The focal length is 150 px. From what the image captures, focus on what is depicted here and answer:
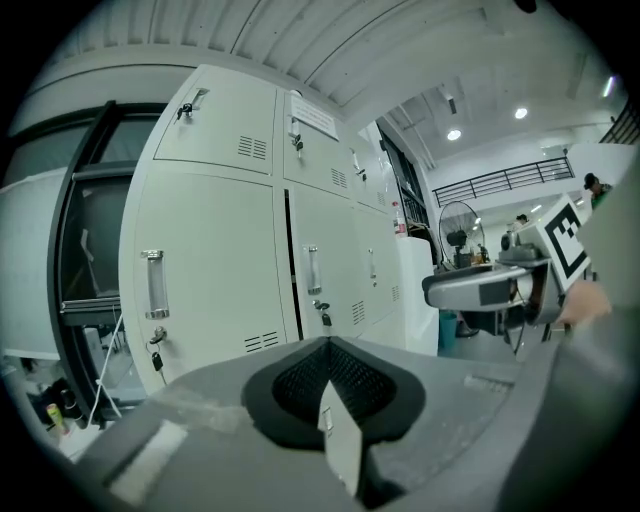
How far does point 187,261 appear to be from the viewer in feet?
0.643

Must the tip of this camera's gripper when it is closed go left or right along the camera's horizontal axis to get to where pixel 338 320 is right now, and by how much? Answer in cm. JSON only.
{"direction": "right", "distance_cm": 3.0}

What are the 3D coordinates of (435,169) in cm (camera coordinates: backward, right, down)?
(-468.0, 444.0, -363.4)

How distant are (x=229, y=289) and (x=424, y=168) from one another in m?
7.112

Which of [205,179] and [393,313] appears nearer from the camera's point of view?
[205,179]

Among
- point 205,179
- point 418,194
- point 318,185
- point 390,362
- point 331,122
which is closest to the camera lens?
point 390,362

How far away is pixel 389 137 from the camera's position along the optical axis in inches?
136.80

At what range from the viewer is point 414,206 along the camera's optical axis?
11.744 feet

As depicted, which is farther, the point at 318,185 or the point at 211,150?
the point at 318,185

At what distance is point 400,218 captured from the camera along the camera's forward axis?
779mm

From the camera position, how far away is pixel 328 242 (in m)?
0.396

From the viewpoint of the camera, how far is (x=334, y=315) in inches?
14.84

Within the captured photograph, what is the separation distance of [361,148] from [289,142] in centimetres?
43.8

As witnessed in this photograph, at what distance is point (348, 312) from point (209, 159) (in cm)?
49.8

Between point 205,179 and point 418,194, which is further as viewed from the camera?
point 418,194

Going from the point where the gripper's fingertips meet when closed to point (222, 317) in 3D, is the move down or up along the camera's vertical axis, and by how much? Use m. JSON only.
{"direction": "down", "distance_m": 0.045}

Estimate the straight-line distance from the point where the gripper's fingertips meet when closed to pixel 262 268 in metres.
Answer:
0.216

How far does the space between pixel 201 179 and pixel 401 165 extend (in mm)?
5156

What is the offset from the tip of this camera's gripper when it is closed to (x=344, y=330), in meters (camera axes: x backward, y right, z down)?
(-0.284, 0.048, 0.142)

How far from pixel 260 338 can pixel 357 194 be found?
1.767ft

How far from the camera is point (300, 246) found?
0.336 meters

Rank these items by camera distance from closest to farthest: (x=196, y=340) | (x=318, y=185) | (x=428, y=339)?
1. (x=196, y=340)
2. (x=318, y=185)
3. (x=428, y=339)

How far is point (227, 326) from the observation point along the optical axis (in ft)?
0.731

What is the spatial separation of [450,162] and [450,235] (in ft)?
18.574

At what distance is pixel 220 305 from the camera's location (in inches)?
8.73

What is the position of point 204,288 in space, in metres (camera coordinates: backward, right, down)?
(-0.209, -0.197, 0.047)

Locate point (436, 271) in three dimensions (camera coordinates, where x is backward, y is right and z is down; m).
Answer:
(-1.466, 1.260, 0.126)
